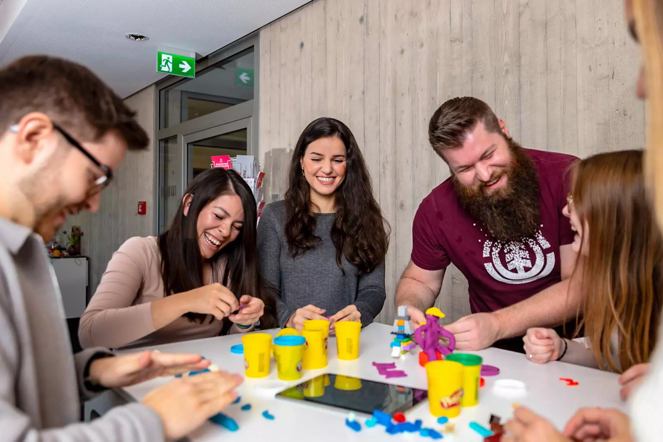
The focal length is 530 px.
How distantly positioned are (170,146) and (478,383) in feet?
18.7

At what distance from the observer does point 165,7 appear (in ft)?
13.1

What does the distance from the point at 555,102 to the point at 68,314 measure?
21.6 ft

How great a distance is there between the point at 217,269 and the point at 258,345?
0.93m

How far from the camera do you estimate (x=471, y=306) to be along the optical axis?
216 cm

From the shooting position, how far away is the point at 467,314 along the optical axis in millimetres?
3014

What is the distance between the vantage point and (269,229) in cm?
228

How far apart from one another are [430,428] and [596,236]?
73cm

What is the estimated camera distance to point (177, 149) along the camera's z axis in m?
5.98

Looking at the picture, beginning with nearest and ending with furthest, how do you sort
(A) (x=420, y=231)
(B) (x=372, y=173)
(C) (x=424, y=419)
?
(C) (x=424, y=419), (A) (x=420, y=231), (B) (x=372, y=173)

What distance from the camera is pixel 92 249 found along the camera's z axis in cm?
772

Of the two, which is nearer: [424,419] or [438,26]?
[424,419]

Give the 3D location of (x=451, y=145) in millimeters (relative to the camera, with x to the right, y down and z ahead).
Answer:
(425, -267, 1849)

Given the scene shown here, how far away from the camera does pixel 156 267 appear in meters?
1.99

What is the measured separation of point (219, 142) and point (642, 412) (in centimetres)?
518

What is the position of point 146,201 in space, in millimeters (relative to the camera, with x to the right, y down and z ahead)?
(-2232, -243, 6422)

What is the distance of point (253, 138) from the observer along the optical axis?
474 cm

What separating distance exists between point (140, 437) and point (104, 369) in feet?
1.21

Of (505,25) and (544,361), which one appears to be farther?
(505,25)

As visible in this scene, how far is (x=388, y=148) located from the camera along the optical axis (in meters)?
3.42

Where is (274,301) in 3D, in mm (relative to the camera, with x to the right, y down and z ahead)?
(-229, 327, 2147)

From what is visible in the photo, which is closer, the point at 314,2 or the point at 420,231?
the point at 420,231

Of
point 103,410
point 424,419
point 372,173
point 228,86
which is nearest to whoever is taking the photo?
point 424,419
